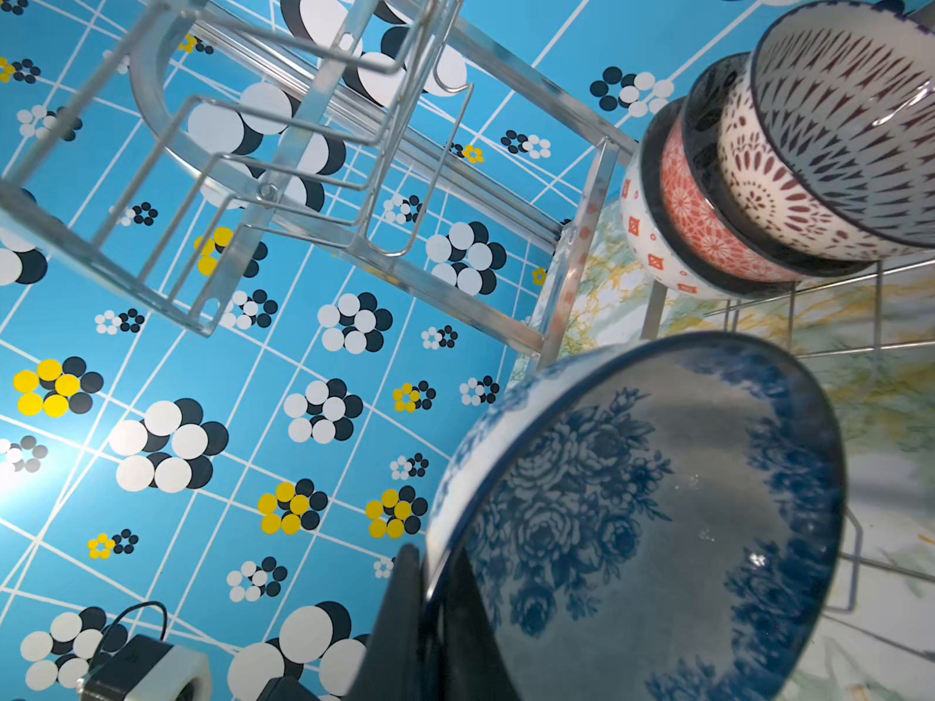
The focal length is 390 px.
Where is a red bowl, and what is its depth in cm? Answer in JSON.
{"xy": [707, 235], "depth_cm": 19.4}
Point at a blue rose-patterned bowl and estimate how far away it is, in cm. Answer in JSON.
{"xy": [641, 495], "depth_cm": 13.2}
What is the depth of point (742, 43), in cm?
34.6
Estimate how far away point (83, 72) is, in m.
0.564
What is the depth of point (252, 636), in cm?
59.8
